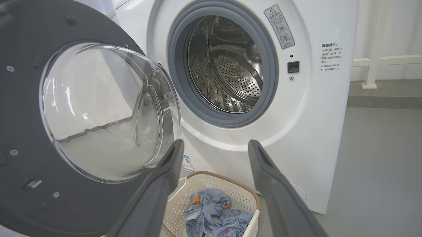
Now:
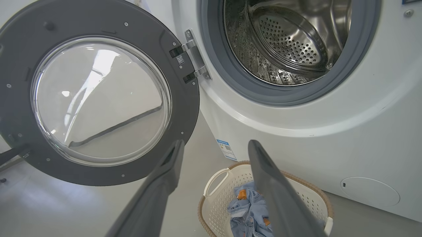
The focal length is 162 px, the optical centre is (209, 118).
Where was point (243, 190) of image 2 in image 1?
[198, 196]
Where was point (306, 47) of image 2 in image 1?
[251, 83]
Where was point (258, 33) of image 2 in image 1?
[217, 68]
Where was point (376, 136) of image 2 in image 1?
[284, 149]
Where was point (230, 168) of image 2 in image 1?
[187, 177]
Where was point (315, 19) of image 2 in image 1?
[257, 64]
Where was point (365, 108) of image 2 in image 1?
[276, 131]
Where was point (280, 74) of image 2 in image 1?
[232, 102]
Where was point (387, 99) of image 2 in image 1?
[287, 126]
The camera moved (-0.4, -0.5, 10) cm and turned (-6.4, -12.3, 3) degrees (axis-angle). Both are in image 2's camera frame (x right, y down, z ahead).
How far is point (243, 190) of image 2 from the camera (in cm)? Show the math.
In image 1: (198, 196)
Lens distortion: small
Corrected for the turn = (198, 196) rotated by (6.4, 12.3, -3) degrees = (236, 175)
Shift in y = 175 − 190 = -15 px
Pixels from centre = 175 − 118 = 57 px
Depth = (focal length × move down − pixels from centre × move ahead) ÷ shift = (162 × (-0.5) − 57 × 10) ÷ (-15) = (-81 − 570) ÷ (-15) = -651 ÷ (-15) = 43.4 cm
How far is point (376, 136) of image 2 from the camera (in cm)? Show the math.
In image 1: (284, 149)
Lens distortion: too large to triangulate
Depth by eye ≈ 24.8 cm
